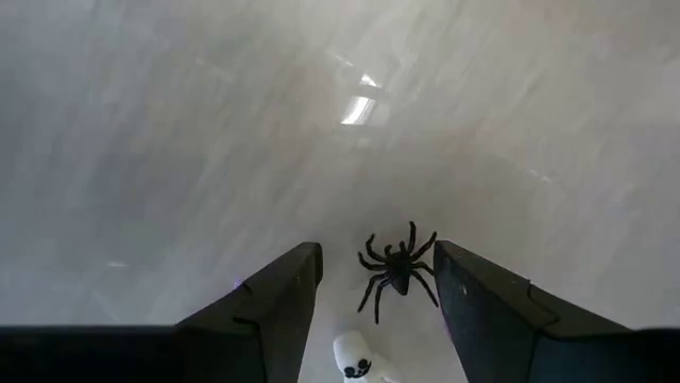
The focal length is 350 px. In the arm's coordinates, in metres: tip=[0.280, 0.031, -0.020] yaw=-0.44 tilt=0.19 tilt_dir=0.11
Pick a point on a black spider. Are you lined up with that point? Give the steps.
Black spider: pixel (395, 265)
Going straight down, the gripper lands at: (374, 255)
Error right in the picture ≈ 0.004 m
Error up in the picture ≈ 0.001 m
Picture right, in the arm's axes = (cos(yaw), sin(yaw)) = (cos(-0.44), sin(-0.44)) = (0.905, -0.426)
Picture up, in the arm's axes = (-sin(yaw), cos(yaw)) = (0.426, 0.905)
Move = error right · picture right + error up · picture up = 0.004 · (0.905, -0.426) + 0.001 · (0.426, 0.905) = (0.004, -0.001) m
Target = tip + move = (0.280, 0.031) + (0.004, -0.001) = (0.284, 0.030) m
Distance to move = √(0.004² + (-0.001)²) = 0.004 m
Lined up (within 0.02 m)? 0.004 < 0.02, so yes
